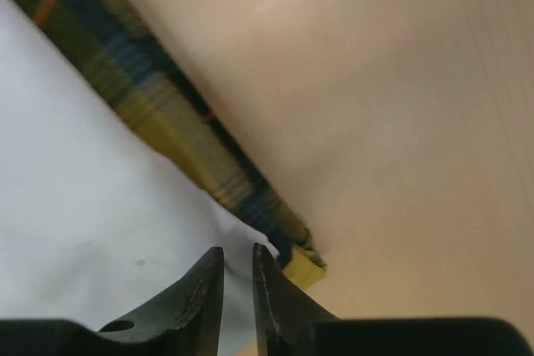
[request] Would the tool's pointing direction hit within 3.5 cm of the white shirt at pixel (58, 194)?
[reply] No.
